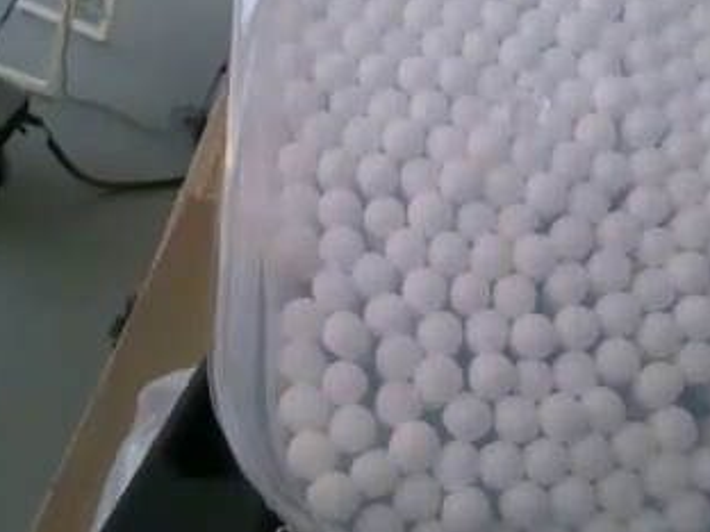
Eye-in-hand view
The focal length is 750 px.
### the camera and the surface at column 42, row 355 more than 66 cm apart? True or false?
True

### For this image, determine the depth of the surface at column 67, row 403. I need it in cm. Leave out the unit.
155

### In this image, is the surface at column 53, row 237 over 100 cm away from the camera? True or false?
True

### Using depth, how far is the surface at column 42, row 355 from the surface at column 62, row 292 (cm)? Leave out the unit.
23

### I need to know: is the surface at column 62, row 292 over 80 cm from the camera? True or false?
True

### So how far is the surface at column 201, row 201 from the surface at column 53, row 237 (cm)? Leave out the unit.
128

